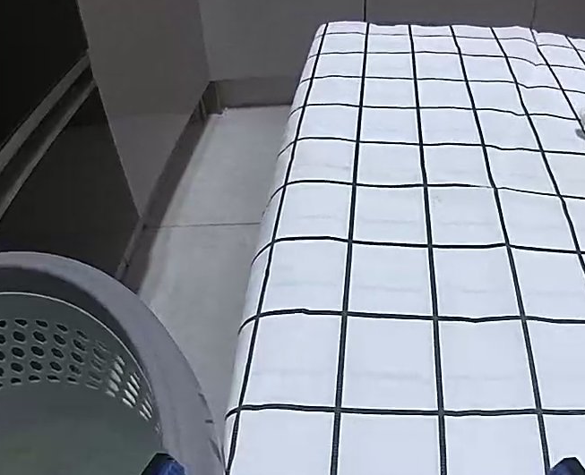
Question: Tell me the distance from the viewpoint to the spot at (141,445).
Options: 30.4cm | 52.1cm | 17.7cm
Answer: 30.4cm

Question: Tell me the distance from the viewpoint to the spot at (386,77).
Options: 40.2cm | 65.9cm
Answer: 40.2cm

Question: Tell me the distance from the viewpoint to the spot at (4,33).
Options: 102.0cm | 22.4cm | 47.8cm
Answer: 47.8cm

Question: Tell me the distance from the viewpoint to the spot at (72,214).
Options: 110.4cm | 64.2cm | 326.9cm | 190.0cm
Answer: 64.2cm

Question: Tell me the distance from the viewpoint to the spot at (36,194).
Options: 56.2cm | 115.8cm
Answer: 56.2cm

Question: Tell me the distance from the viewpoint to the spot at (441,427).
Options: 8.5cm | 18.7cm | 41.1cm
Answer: 18.7cm

